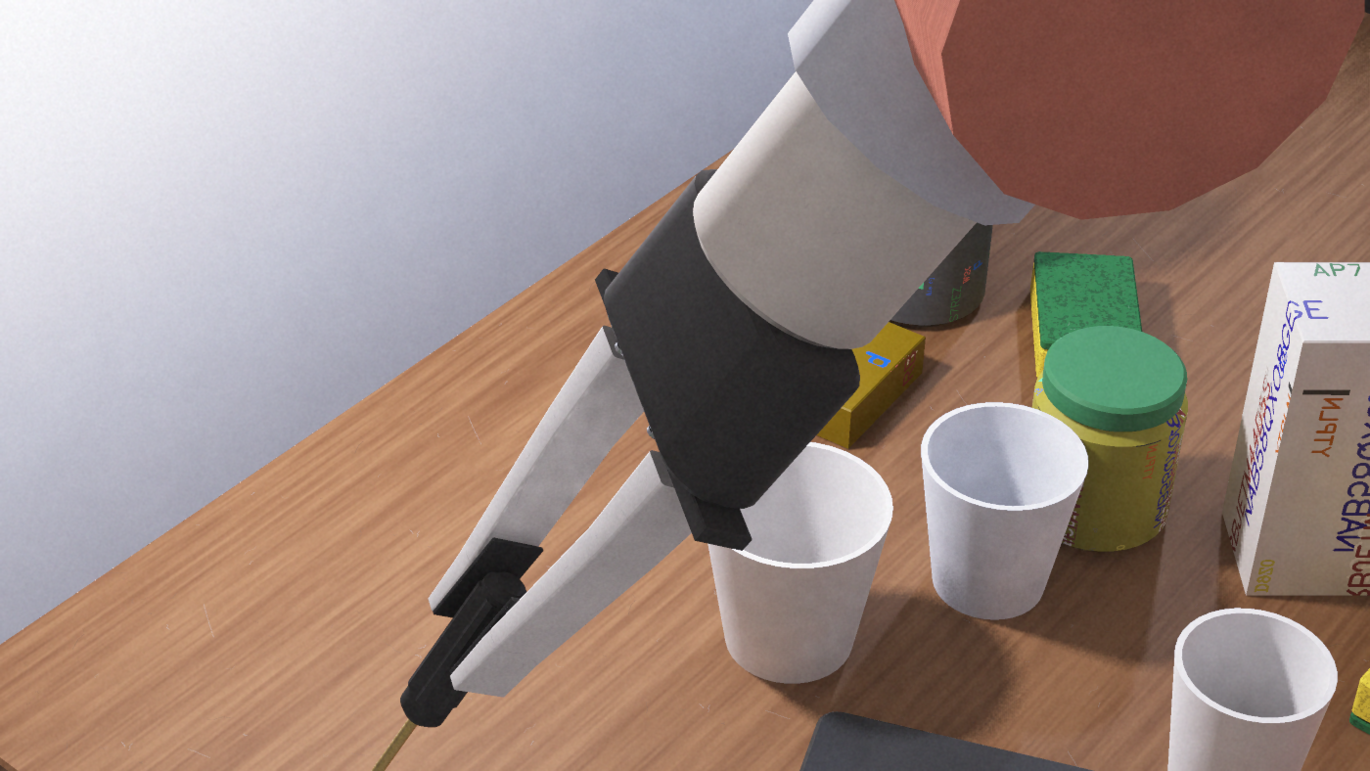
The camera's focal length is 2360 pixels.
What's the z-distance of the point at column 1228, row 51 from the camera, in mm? about 570 mm
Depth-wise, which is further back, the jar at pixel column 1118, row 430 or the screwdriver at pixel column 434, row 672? the jar
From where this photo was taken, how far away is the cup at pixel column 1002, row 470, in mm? about 1179 mm
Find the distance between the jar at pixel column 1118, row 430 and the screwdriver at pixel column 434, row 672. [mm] about 492 mm
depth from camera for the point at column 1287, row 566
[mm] about 1165 mm
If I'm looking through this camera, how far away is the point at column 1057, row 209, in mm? about 589 mm
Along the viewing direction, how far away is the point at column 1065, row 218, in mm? about 1435 mm
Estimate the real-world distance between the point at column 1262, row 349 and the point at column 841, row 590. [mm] about 246 mm
